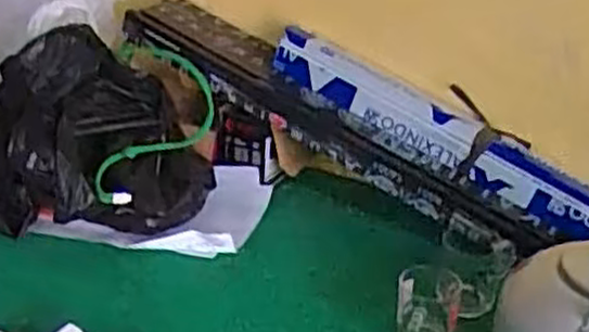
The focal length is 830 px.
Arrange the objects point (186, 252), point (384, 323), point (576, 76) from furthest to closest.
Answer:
point (576, 76) → point (186, 252) → point (384, 323)

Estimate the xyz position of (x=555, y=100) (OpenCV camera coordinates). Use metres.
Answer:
(0.393, -0.099, 1.235)

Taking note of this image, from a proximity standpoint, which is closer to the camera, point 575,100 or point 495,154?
point 495,154

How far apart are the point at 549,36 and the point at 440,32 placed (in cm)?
16.9

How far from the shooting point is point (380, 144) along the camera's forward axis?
109.2cm

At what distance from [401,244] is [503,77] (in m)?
0.35

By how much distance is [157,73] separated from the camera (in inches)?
45.37

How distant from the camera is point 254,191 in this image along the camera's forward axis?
3.726 feet

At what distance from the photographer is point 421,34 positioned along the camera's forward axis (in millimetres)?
1242

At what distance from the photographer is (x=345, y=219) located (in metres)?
1.13

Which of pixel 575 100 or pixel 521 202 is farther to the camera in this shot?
pixel 575 100

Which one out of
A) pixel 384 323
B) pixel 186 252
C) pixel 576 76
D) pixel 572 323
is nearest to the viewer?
pixel 572 323

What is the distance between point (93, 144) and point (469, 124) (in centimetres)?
49.0

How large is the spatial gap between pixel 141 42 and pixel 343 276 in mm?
415

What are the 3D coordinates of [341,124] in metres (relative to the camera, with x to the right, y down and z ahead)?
(0.062, -0.055, 1.097)

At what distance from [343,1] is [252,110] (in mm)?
268

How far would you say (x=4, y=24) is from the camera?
1.25 m

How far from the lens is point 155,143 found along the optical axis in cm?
107.9

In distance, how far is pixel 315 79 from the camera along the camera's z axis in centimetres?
110.9

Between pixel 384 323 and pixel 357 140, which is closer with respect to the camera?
pixel 384 323

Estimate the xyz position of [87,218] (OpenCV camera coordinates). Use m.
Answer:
(-0.258, 0.066, 1.053)

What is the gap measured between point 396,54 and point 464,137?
0.29m

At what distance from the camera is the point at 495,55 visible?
1.22 meters
